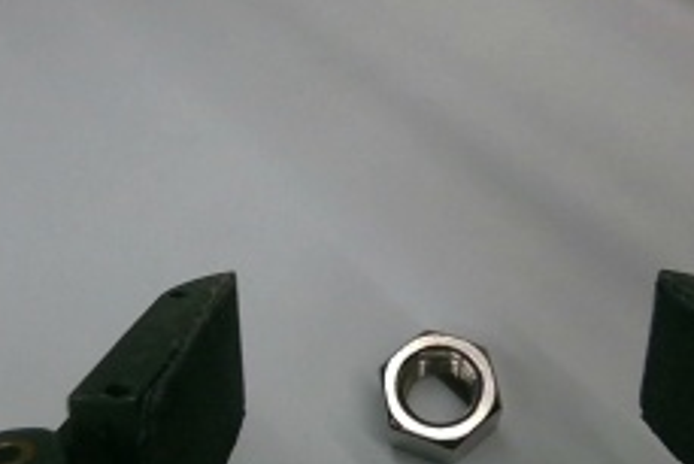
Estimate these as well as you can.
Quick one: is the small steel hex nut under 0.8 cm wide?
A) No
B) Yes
A)
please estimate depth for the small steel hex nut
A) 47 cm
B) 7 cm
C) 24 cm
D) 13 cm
D)
